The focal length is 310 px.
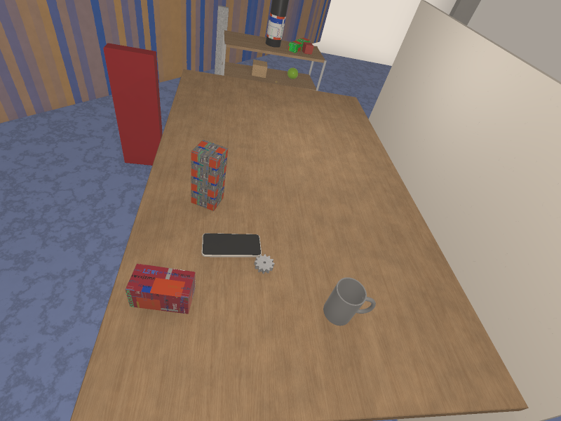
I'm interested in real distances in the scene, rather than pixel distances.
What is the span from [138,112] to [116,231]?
740 millimetres

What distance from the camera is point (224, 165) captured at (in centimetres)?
85.3

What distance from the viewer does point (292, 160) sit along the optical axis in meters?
1.18

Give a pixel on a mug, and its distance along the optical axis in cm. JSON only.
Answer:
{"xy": [342, 309], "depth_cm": 69.0}

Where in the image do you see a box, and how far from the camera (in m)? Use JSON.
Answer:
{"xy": [160, 288], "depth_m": 0.638}

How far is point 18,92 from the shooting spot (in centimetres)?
217.3

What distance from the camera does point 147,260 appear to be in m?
0.76

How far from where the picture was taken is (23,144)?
6.831 feet

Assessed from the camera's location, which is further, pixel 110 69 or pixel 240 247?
pixel 110 69

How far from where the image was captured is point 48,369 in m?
1.24

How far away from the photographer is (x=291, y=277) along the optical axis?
31.85 inches

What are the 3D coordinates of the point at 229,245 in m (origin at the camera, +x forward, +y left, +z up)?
(0.830, 0.137, -0.095)

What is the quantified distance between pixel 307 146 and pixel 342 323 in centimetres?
75.4

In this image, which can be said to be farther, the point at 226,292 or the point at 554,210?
the point at 554,210

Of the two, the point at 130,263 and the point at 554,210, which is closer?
the point at 130,263

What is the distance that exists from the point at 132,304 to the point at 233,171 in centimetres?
54.4

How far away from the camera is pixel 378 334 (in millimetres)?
745

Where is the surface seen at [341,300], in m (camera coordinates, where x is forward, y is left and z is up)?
(0.679, -0.133, -0.198)

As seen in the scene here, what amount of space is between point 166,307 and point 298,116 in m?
1.05

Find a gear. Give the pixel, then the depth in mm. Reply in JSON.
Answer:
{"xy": [264, 264], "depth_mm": 804}
